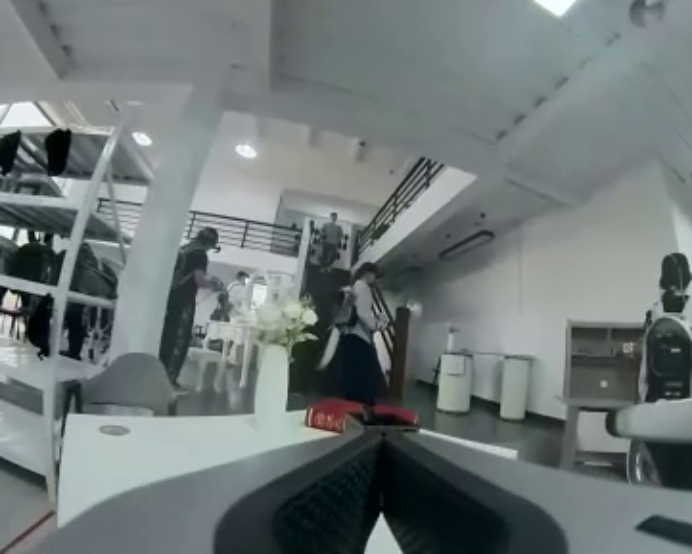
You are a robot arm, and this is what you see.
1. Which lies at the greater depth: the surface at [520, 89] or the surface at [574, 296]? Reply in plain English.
The surface at [574, 296].
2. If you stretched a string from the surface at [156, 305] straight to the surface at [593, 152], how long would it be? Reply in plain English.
Roughly 3.63 m in a straight line.
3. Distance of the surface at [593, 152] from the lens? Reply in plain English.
Approximately 2.00 m.
